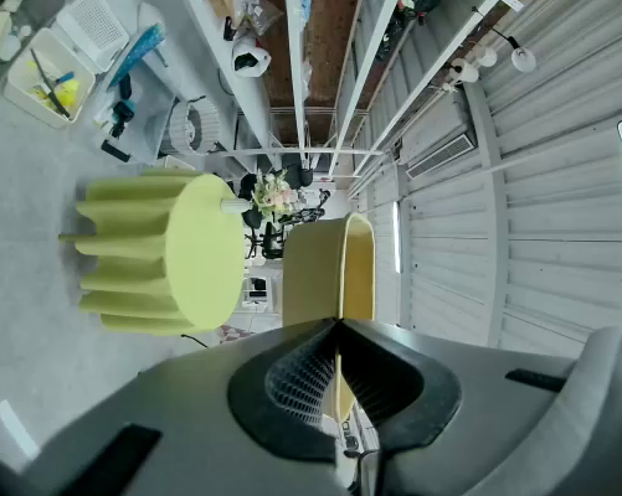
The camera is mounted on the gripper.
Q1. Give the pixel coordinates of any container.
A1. (x=328, y=270)

